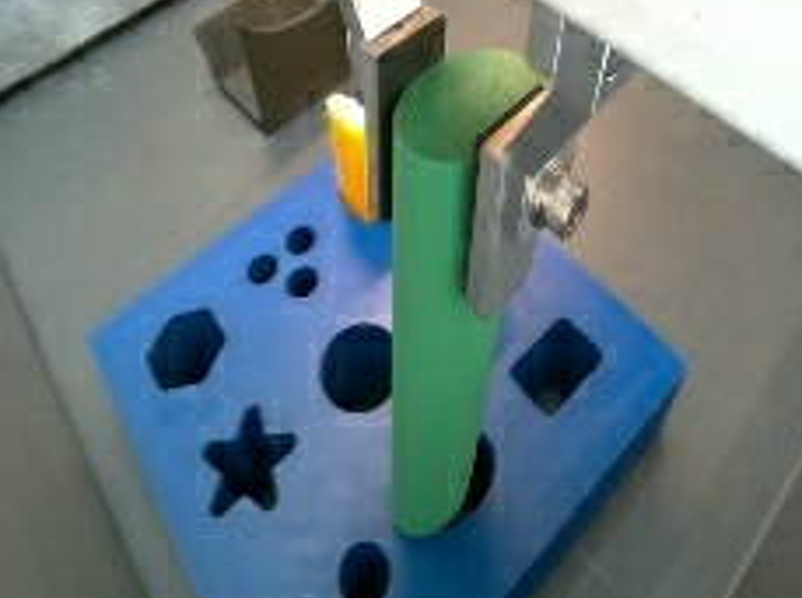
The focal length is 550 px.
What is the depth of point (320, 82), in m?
0.477
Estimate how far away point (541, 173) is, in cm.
11.1
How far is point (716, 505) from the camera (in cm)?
28.9
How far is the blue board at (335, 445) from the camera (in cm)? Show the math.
Physical size: about 23.9 cm
Edges: (148, 292), (519, 595)
Apparent size = sqrt((519 - 148)^2 + (595 - 292)^2) = 479 px
Depth = focal length * physical size / apparent size = 550 * 23.9 / 479 = 27.4 cm
